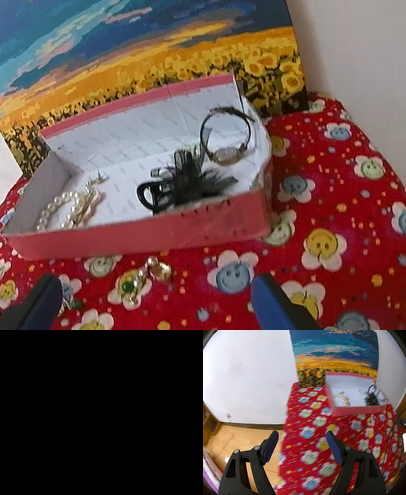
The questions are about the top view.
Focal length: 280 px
the pink box at (154,231) depth (from camera) (millimetres): 215
farther target (the spot at (133,160), the painting at (132,22)): spot at (133,160)
the spot at (367,48) depth (millimetres): 361
nearest pick (the spot at (83,290), the spot at (222,131)): spot at (83,290)
